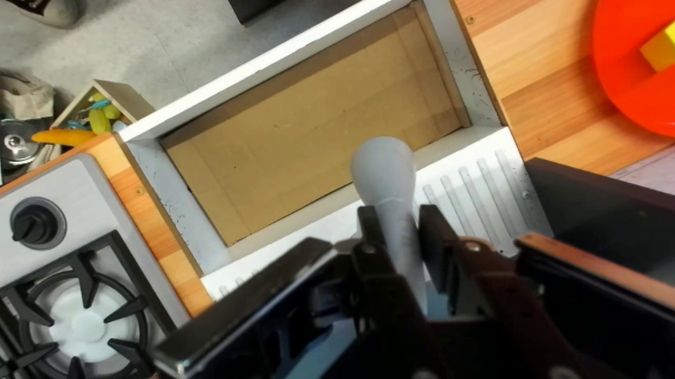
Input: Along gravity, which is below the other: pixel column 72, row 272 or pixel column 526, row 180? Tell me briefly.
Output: Pixel column 526, row 180 is lower.
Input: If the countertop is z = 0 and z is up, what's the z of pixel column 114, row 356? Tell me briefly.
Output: Its height is 3.1 centimetres.
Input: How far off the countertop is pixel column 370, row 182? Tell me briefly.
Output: It's 17.2 centimetres up.
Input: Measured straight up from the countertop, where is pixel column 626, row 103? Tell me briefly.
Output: Its height is 2.2 centimetres.
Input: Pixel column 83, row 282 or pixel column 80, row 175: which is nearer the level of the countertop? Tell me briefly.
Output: Pixel column 80, row 175 is lower.
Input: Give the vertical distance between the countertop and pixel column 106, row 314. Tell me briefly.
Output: Its height is 3.2 centimetres.
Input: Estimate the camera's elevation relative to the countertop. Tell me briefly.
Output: It's 35.5 centimetres up.
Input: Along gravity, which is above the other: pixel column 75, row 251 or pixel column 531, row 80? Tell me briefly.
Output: It's pixel column 75, row 251.
